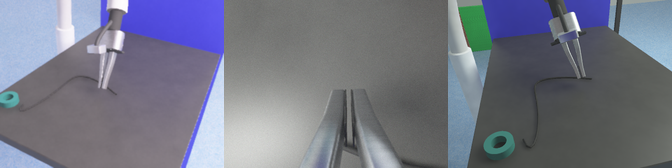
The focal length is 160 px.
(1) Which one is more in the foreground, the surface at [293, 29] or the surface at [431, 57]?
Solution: the surface at [431, 57]
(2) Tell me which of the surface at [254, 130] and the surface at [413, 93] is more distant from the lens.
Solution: the surface at [254, 130]
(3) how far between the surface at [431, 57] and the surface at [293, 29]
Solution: around 141 mm
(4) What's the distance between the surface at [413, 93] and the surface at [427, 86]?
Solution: around 12 mm
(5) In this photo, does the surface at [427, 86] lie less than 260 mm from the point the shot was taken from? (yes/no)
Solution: yes
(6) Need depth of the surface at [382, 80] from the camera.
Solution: around 137 mm
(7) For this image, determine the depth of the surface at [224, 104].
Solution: around 194 mm
